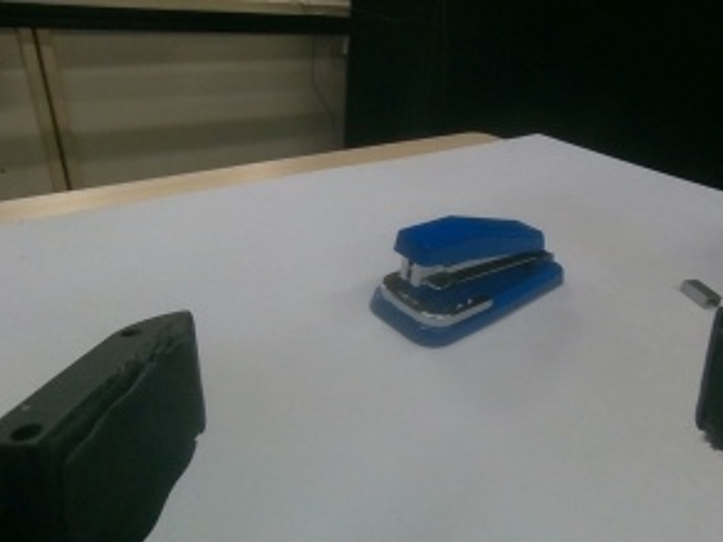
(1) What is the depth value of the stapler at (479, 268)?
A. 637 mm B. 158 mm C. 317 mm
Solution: C. 317 mm
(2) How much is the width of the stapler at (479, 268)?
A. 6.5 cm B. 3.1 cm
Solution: A. 6.5 cm
